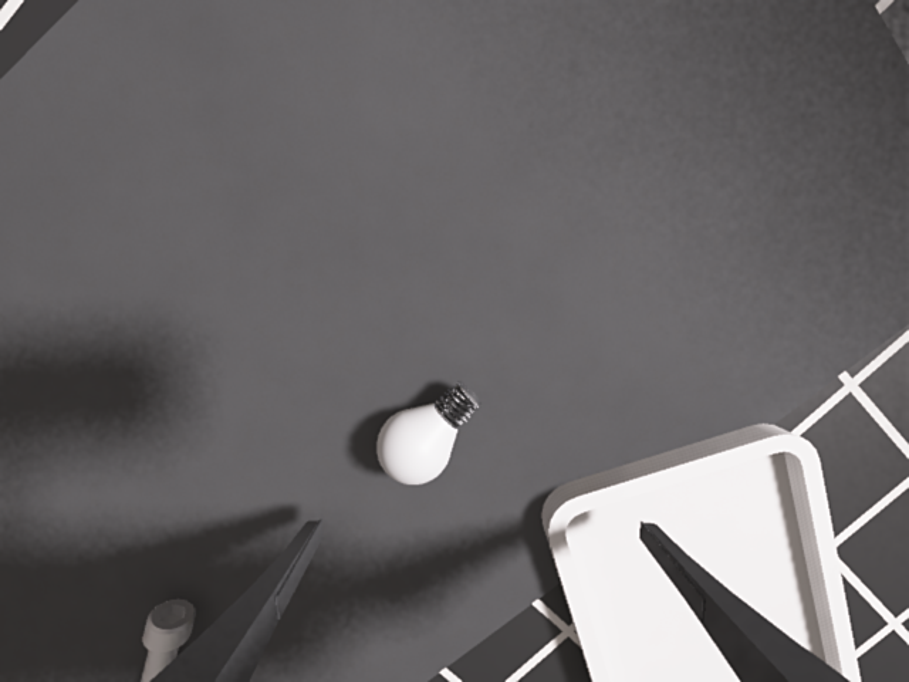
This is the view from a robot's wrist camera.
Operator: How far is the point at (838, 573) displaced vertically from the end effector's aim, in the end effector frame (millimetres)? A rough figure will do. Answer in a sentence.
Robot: In the tool frame, the point at (838, 573)'s up/down displacement from the approach line is 26 mm down.
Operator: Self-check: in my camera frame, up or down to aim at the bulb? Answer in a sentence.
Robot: To line up on the bulb, the camera view shows the gripper should go up.
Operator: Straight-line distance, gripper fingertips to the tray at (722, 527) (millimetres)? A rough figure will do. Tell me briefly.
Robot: Distance from the fingertips to the tray: 98 mm.
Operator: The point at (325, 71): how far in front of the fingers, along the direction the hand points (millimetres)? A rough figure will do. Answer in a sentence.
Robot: Only counting the approach direction, the point at (325, 71) is forward of the fingertip plane by 14 mm.
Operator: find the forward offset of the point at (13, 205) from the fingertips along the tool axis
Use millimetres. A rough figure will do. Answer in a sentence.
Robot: Looking down the gripper's axis, the fingertips are behind the point at (13, 205) by 13 mm.
